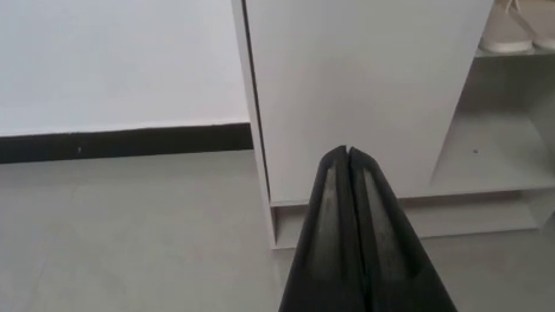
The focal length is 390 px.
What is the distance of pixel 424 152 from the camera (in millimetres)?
479

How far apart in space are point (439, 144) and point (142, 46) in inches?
18.99

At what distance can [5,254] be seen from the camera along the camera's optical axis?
26.40 inches

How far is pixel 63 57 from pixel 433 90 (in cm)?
57.6

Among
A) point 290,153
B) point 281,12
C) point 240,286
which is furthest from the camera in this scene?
point 240,286

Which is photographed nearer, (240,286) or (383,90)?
(383,90)

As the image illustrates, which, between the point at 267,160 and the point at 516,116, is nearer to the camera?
the point at 267,160

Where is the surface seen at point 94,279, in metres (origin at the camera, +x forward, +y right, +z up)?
(0.629, -0.290, -0.197)

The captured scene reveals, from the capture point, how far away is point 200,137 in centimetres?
76.3

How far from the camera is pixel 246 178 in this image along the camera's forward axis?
0.739 m

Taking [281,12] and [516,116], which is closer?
[281,12]

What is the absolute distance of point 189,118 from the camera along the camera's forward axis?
0.742m

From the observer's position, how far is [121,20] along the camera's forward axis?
2.032 ft

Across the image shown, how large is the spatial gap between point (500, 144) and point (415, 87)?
0.907ft

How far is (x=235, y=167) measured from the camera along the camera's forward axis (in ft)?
2.482

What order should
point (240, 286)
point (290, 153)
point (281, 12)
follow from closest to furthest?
1. point (281, 12)
2. point (290, 153)
3. point (240, 286)

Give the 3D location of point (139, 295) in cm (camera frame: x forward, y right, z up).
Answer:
(60.4, -21.2, -21.7)

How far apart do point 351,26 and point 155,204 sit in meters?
0.504

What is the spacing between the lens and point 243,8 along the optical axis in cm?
34.4

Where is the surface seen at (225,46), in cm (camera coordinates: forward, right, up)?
(64.7, -8.4, 17.7)

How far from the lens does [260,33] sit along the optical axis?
0.362 meters

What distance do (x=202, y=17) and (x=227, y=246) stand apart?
368mm

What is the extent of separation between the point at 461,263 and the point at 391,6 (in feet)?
1.491
